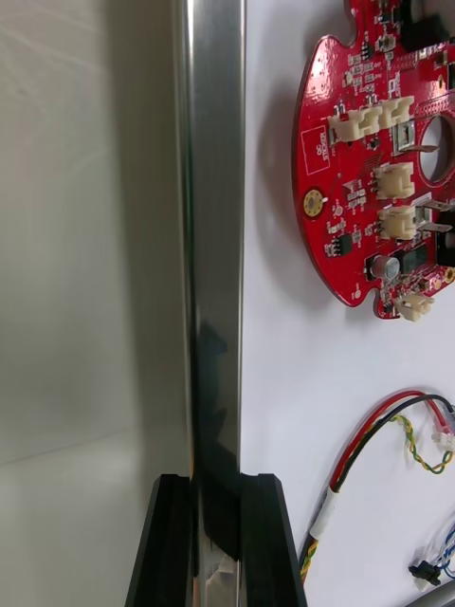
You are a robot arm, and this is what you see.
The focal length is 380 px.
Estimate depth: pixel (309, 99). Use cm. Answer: 10.5 cm
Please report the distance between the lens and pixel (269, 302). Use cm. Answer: 13.4 cm
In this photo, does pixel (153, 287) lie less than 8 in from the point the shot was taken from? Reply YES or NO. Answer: YES
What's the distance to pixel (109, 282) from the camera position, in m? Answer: 0.105 m
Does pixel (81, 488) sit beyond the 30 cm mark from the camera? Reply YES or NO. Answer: NO
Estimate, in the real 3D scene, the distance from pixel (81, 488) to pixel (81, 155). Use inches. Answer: 4.0 in
